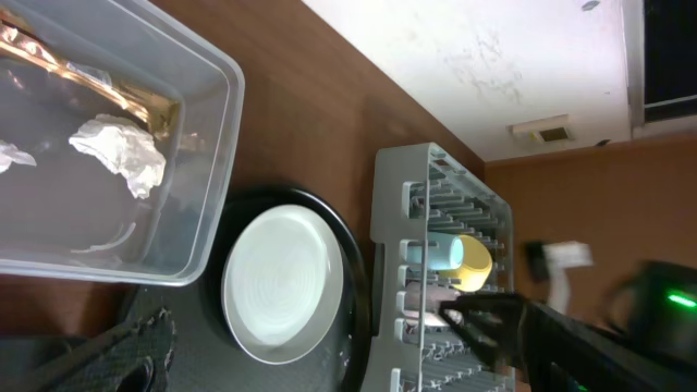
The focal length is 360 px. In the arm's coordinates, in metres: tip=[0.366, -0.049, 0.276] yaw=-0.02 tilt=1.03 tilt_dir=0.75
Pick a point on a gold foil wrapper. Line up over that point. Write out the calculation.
Gold foil wrapper: pixel (154, 108)
Spot straight below the gripper: (106, 283)
Error right in the image ≈ 0.038 m
Error up in the image ≈ 0.148 m
Image right, in the arm's axes = (cos(yaw), sin(yaw)) = (cos(-0.02), sin(-0.02)) = (1.000, -0.020)
Image up, in the arm's axes = (-sin(yaw), cos(yaw)) = (0.020, 1.000)
Move = error right · image right + error up · image up = 0.038 · (1.000, -0.020) + 0.148 · (0.020, 1.000) = (0.041, 0.147) m
New position = tip + move = (0.366, -0.049) + (0.041, 0.147) = (0.407, 0.098) m
Distance to move = √(0.041² + 0.147²) = 0.153 m
Lined up before moving (within 0.02 m)? 0.153 ≥ 0.02, so no
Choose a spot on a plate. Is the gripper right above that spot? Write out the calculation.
Plate: pixel (284, 268)
Spot straight below the gripper: (106, 283)
Error right in the image ≈ 0.223 m
Error up in the image ≈ 0.006 m
Image right, in the arm's axes = (cos(yaw), sin(yaw)) = (cos(-0.02), sin(-0.02)) = (1.000, -0.020)
Image up, in the arm's axes = (-sin(yaw), cos(yaw)) = (0.020, 1.000)
Move = error right · image right + error up · image up = 0.223 · (1.000, -0.020) + 0.006 · (0.020, 1.000) = (0.223, 0.002) m
New position = tip + move = (0.366, -0.049) + (0.223, 0.002) = (0.589, -0.047) m
Distance to move = √(0.223² + 0.002²) = 0.223 m
Lined up (within 0.02 m)? 0.223 ≥ 0.02, so no
